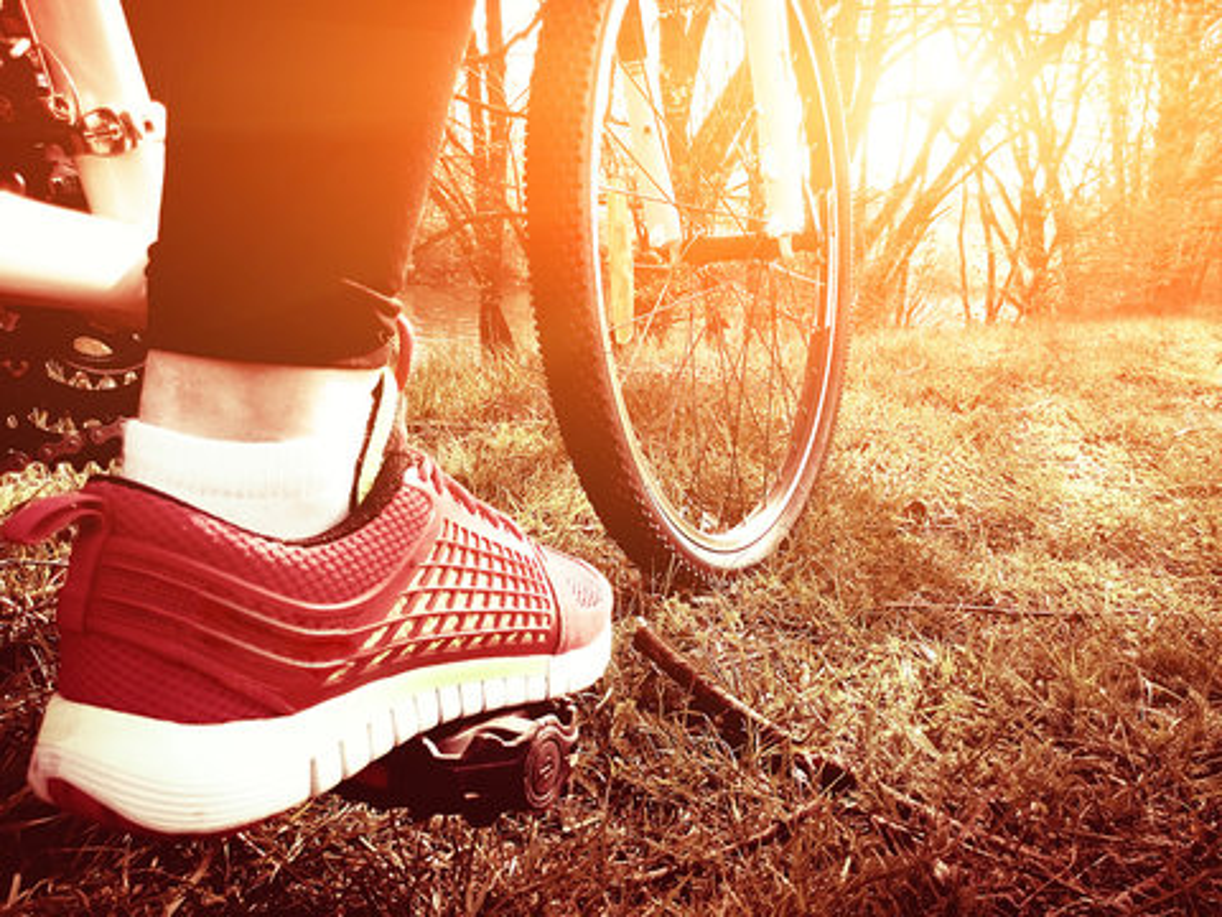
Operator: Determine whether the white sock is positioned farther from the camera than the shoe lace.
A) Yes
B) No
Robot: B
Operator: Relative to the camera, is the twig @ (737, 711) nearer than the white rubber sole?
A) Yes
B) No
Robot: B
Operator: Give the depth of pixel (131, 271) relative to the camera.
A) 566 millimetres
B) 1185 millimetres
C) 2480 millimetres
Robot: A
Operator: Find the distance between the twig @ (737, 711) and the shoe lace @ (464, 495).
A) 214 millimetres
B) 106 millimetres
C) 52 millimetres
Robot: A
